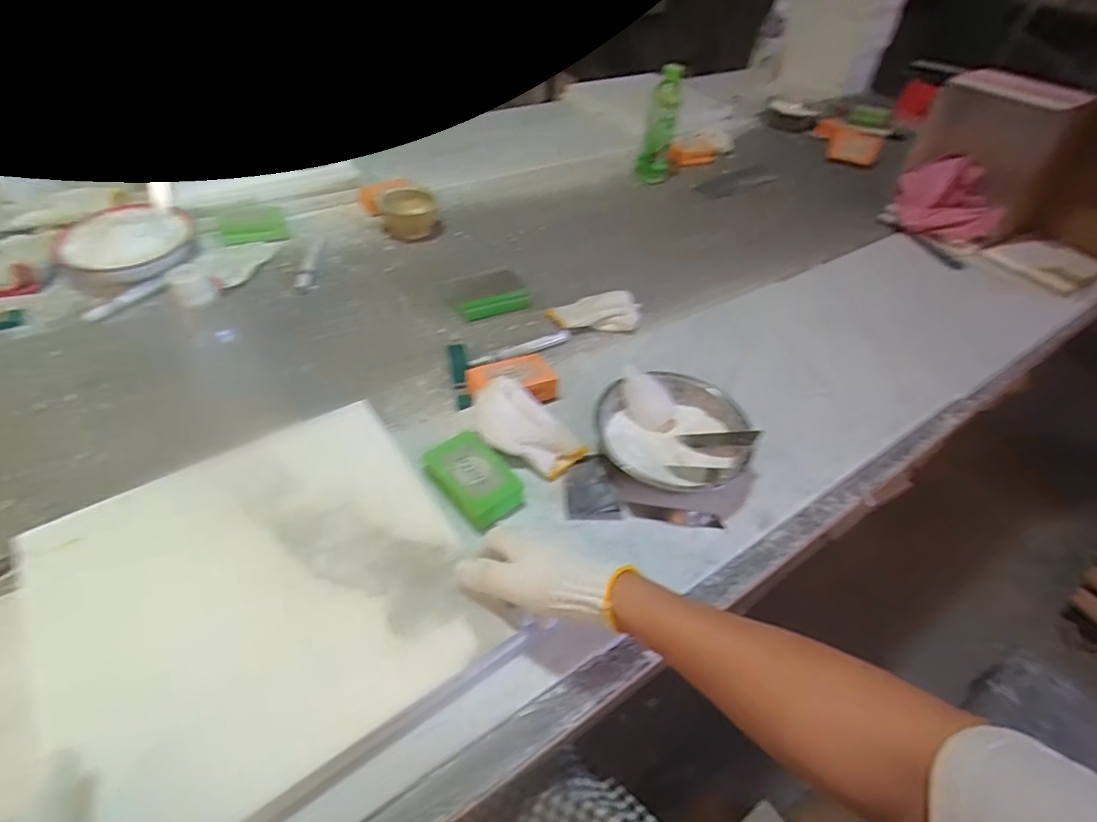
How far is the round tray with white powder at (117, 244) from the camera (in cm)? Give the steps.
Edge pixels: (55, 256), (194, 235)
Physical span ≈ 19.7 cm
Apparent span = √((194 - 55)² + (256 - 235)²) = 141 px
Focal length ≈ 550 px
Distance from the camera = focal length × physical span / apparent span = 550 × 19.7 / 141 = 76.8 cm
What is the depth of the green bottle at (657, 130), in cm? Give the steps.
Edge pixels: (673, 62), (649, 184)
Physical span ≈ 24.2 cm
Apparent span = √((673 - 649)² + (184 - 62)²) = 124 px
Distance from the camera = focal length × physical span / apparent span = 550 × 24.2 / 124 = 107.3 cm
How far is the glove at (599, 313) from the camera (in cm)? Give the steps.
Edge pixels: (546, 312), (641, 312)
Physical span ≈ 13.3 cm
Apparent span = 641 - 546 = 95 px
Distance from the camera = focal length × physical span / apparent span = 550 × 13.3 / 95 = 77.0 cm
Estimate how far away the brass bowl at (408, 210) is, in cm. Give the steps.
Edge pixels: (378, 213), (439, 213)
Physical span ≈ 10.0 cm
Apparent span = 439 - 378 = 61 px
Distance from the camera = focal length × physical span / apparent span = 550 × 10.0 / 61 = 90.2 cm
